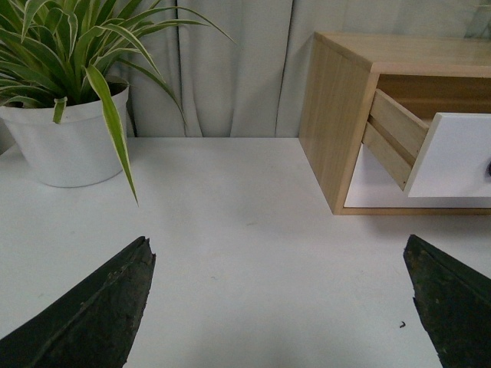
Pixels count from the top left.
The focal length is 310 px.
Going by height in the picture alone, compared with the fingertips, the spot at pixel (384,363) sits lower.
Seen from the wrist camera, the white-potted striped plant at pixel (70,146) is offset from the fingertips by 254 mm to the left.
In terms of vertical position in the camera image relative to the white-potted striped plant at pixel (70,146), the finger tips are further down.
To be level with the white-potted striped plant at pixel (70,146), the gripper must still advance 319 mm.
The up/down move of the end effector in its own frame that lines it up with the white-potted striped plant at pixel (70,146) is 95 mm down.
